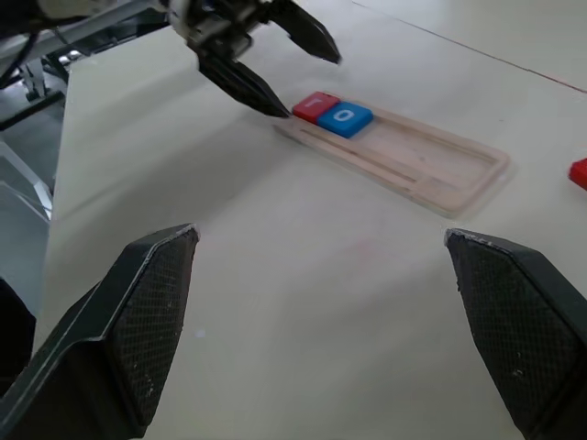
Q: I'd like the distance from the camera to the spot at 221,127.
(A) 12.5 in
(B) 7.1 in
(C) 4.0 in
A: (A)
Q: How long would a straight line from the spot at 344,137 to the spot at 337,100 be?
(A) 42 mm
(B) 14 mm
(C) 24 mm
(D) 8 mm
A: (A)
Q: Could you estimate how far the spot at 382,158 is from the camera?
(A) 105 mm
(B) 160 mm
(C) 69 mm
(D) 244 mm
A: (D)
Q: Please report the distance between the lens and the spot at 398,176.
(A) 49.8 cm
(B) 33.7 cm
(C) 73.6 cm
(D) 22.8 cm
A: (D)
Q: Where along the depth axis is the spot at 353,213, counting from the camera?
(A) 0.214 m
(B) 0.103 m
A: (A)
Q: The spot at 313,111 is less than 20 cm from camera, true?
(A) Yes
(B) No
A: (B)
